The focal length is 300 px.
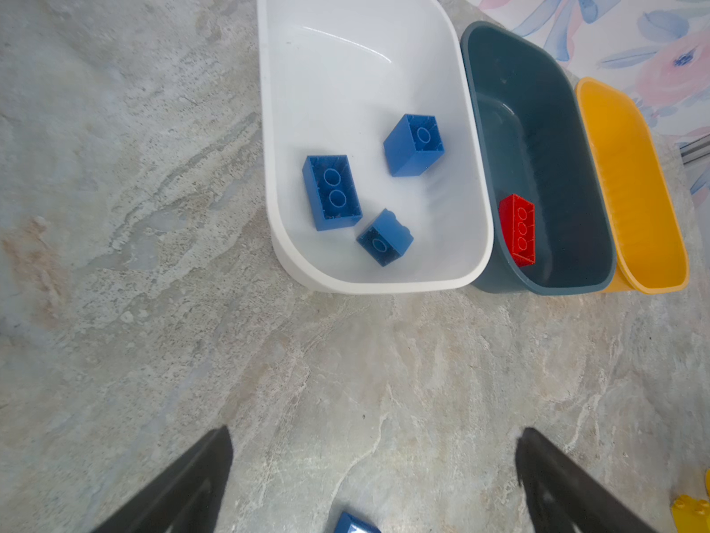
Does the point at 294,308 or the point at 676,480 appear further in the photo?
the point at 676,480

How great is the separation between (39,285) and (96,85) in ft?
0.40

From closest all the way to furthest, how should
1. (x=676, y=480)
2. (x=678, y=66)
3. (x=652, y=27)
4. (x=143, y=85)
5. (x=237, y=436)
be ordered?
1. (x=237, y=436)
2. (x=143, y=85)
3. (x=676, y=480)
4. (x=652, y=27)
5. (x=678, y=66)

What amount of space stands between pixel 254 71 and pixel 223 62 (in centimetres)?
2.2

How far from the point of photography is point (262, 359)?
20.2 cm

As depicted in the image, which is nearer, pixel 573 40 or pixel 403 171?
pixel 403 171

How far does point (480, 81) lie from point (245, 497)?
416 millimetres

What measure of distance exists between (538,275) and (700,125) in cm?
62.9

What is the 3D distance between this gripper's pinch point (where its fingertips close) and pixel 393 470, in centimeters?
15.5

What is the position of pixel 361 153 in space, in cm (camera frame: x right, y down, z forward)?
(0.7, -9.3, 26.7)

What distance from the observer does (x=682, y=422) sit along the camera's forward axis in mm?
377

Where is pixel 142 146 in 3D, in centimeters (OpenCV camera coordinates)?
(-13.7, -7.3, 20.5)

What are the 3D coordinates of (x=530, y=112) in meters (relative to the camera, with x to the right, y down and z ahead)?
(0.213, -0.174, 0.352)

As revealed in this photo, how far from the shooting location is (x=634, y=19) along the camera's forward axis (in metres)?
0.42

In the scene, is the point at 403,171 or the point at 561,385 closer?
the point at 403,171

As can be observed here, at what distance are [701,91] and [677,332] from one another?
422 millimetres

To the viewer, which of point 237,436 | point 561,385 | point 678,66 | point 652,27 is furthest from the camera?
point 678,66

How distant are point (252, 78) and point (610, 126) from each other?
468 mm

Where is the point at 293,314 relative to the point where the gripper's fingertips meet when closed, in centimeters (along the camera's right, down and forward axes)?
(-4.8, -2.0, 12.4)

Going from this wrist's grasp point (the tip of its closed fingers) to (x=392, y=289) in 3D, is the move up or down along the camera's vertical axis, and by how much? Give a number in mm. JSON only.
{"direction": "up", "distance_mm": 40}

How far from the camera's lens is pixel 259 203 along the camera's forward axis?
0.740 feet

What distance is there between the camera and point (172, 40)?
0.23 meters

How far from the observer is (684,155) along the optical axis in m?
0.62

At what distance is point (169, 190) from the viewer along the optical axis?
206 millimetres

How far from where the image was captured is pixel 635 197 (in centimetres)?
38.8

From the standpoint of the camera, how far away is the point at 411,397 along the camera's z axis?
0.24 m

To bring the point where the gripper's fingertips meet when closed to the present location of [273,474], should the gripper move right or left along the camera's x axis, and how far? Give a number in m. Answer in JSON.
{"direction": "left", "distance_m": 0.056}
